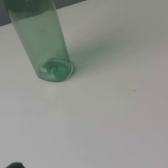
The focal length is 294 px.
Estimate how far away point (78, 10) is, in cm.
62.6
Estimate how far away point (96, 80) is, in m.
0.49
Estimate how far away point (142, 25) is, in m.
0.57
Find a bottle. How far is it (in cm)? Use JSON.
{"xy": [38, 31], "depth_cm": 41.5}
